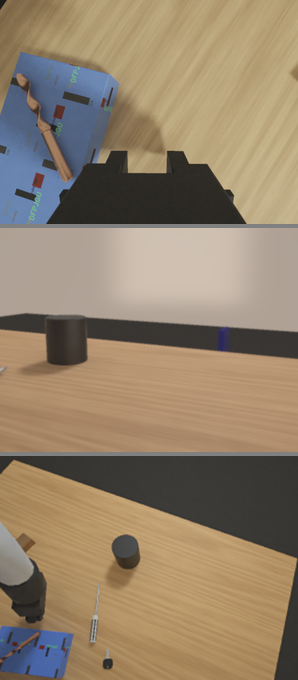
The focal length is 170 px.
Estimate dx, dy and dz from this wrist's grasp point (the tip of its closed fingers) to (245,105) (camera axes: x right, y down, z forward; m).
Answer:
(0.098, -0.050, 0.021)

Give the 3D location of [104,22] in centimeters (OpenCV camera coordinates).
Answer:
(-4.9, -9.9, 18.7)

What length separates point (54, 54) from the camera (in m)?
0.188

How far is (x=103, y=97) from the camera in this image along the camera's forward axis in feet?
0.480

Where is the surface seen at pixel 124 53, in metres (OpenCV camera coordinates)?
(-0.027, -0.064, 0.182)

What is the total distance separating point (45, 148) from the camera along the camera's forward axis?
0.473 feet

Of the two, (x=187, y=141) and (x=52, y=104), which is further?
(x=187, y=141)

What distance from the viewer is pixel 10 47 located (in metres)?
0.193

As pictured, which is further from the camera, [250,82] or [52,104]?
[250,82]

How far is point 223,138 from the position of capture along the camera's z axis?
0.167 metres

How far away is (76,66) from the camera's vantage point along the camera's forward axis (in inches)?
5.82

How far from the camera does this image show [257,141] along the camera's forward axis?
16.4cm

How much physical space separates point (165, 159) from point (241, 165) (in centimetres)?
7.4

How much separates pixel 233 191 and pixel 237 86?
4.10 inches

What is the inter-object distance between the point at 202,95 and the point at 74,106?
0.404 ft

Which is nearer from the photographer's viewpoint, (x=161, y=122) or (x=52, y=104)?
(x=52, y=104)

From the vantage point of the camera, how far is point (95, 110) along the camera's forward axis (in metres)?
0.143

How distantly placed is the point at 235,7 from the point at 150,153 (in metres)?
0.177

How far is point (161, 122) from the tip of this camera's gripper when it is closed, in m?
0.043

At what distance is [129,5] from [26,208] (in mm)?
220

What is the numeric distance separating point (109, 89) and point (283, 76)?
0.171 meters

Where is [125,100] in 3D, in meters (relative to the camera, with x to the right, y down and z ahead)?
(-0.024, -0.012, 0.178)

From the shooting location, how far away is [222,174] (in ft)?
0.540

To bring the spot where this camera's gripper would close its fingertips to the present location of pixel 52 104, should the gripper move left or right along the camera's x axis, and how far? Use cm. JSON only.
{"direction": "left", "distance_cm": 8.4}
